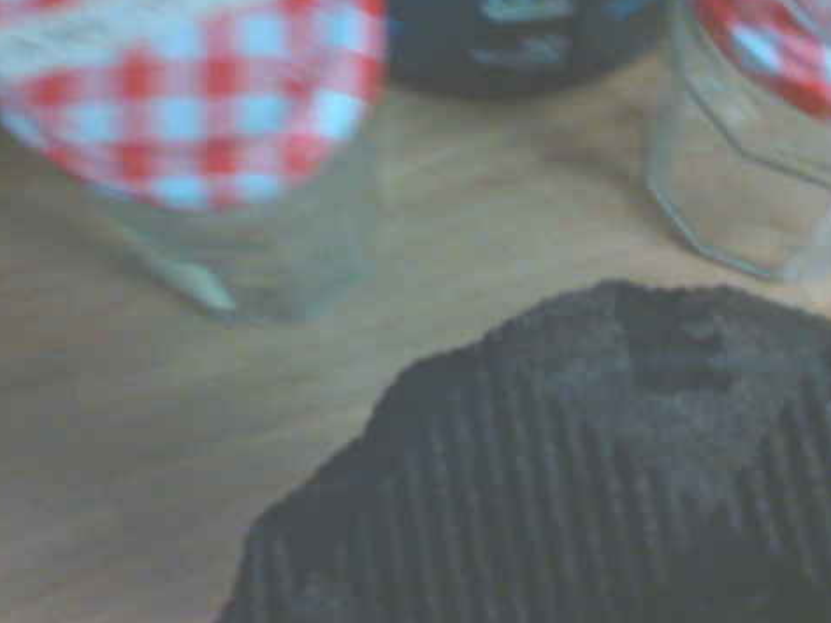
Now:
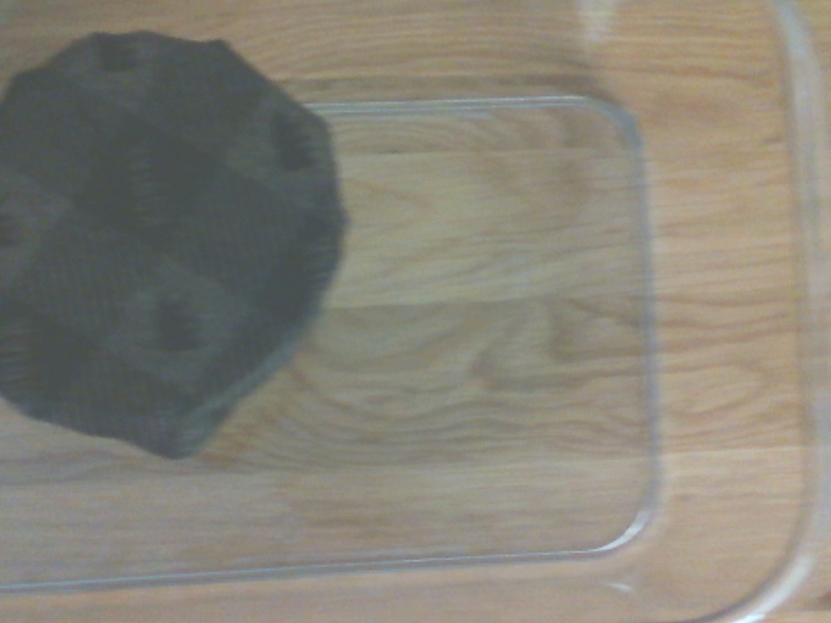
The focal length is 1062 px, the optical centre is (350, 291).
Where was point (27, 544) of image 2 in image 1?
out of view
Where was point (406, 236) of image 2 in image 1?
out of view
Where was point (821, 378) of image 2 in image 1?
out of view
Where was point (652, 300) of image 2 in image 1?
out of view
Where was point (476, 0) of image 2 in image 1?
out of view
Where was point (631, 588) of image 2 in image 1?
out of view
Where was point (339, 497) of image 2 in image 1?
out of view
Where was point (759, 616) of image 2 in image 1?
out of view
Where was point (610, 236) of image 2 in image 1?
out of view
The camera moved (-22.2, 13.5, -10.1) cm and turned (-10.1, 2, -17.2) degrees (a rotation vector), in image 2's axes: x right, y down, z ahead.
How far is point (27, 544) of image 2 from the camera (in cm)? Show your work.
Match in image 1: out of view, so can't triangulate
Depth by eye ≈ 31.7 cm
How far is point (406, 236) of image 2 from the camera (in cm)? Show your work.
Match in image 1: out of view, so can't triangulate
Depth by eye ≈ 34.4 cm
